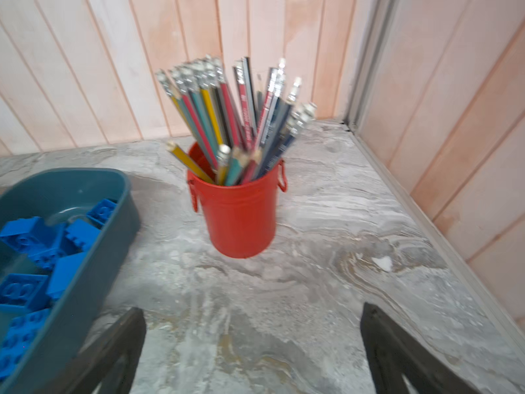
From the hand's current position, the teal tub at [121, 210] is to the left.
Along the tool axis, the teal tub at [121, 210] sits beyond the tool tip by 0.15 m.
